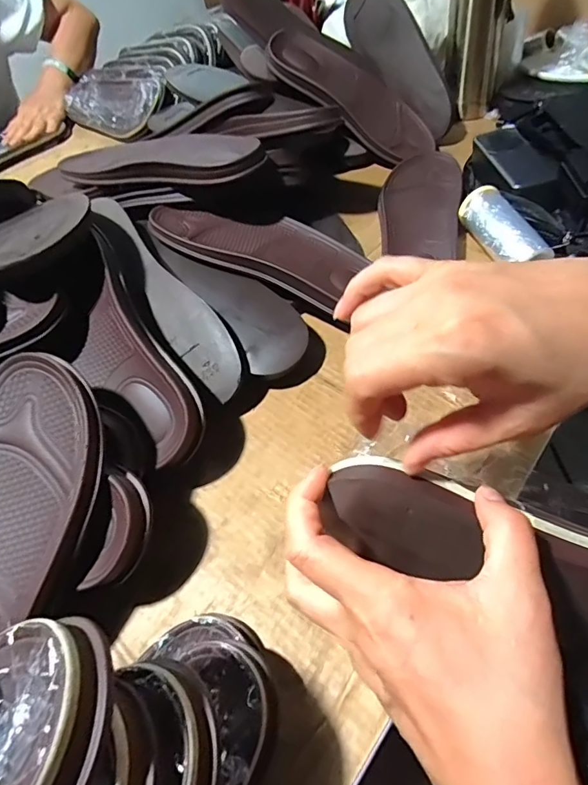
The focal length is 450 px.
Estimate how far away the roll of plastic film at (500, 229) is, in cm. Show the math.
Endpoints: (478, 188), (545, 259)
Real size ≈ 10.3 cm
Apparent size = √((545 - 478)² + (259 - 188)²) = 98 px
Depth = focal length · real size / apparent size = 450 · 10.3 / 98 = 47.3 cm
